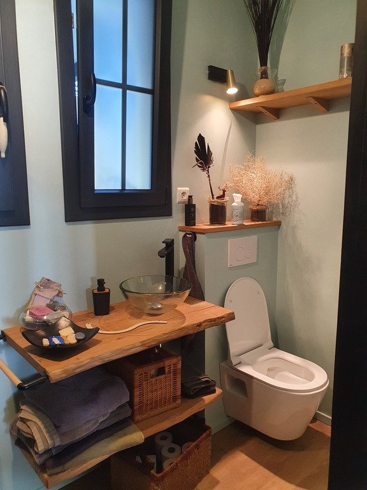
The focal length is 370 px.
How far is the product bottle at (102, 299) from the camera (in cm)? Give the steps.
Opposite edges: (100, 278), (102, 316)
True size: about 16.7 cm
Size in the image = sqrt((102 - 100)^2 + (316 - 278)^2) = 38 px
Distance from the camera = focal length * true size / size in the image = 370 * 16.7 / 38 = 162.6 cm
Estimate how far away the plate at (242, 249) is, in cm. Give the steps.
Opposite edges: (242, 237), (242, 265)
True size: about 16.0 cm
Size in the image = 265 - 237 = 28 px
Distance from the camera = focal length * true size / size in the image = 370 * 16.0 / 28 = 211.4 cm
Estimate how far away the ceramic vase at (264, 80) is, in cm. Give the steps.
Opposite edges: (264, 66), (264, 96)
True size: about 16.6 cm
Size in the image = 96 - 66 = 30 px
Distance from the camera = focal length * true size / size in the image = 370 * 16.6 / 30 = 204.7 cm
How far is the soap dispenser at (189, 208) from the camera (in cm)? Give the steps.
Opposite edges: (190, 194), (190, 226)
True size: about 17.1 cm
Size in the image = 226 - 194 = 32 px
Distance from the camera = focal length * true size / size in the image = 370 * 17.1 / 32 = 197.7 cm
